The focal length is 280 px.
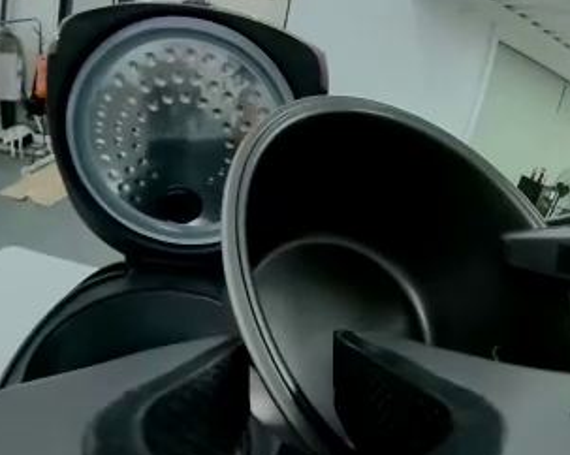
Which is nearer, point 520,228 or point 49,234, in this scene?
point 520,228

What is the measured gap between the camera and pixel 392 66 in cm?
249.4

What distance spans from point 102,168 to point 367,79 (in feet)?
9.471

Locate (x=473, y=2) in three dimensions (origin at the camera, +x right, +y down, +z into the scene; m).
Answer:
(2.043, -2.373, 2.152)

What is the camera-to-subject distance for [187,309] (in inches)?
12.39

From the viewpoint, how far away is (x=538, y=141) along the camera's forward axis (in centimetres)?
299.1

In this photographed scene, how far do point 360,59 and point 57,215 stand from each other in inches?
118.66

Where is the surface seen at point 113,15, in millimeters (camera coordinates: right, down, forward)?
(-140, -166, 171)

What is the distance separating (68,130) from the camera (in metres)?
0.224

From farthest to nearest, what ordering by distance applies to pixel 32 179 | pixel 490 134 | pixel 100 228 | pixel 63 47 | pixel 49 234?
pixel 490 134
pixel 32 179
pixel 49 234
pixel 100 228
pixel 63 47

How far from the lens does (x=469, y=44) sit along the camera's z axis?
238.7 cm

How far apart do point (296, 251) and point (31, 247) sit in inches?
83.98

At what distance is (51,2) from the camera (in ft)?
6.573

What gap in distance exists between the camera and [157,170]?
10.71 inches

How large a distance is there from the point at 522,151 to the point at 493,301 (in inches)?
167.95

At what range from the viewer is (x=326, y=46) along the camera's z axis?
2.390 metres

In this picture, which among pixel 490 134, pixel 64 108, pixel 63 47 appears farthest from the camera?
pixel 490 134

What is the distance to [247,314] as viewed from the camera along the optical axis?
107 millimetres

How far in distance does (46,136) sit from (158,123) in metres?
3.567

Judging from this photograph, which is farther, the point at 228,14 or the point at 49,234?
the point at 49,234

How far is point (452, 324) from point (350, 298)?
0.085 meters

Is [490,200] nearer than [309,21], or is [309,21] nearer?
[490,200]

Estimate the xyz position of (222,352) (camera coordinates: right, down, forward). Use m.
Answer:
(-0.022, 0.045, 0.097)
